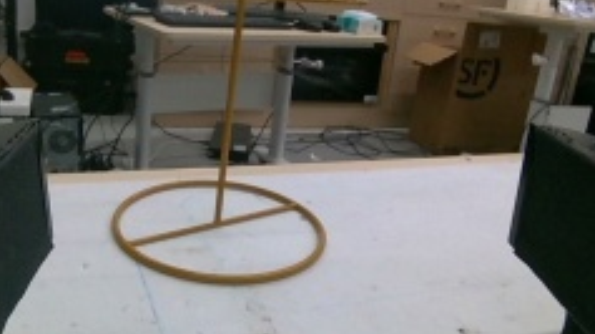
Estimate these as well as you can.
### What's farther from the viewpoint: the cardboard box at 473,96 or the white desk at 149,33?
cardboard box

